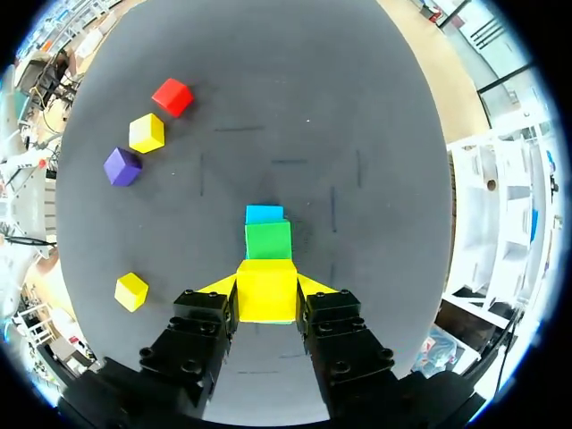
measured depth of the spot at (335,164)	18.3 cm
closest between the spot at (135,105) and the spot at (338,323)	the spot at (338,323)
nearer item, the spot at (295,301) vs the spot at (186,264)	the spot at (295,301)
the spot at (244,54) z-depth	17.7 cm
the spot at (144,83) distance from lens	17.2 cm
spatial distance the spot at (144,83) to the spot at (244,54)	14.4 cm
point-to-point distance the spot at (186,264)–the spot at (338,323)	16.5 cm
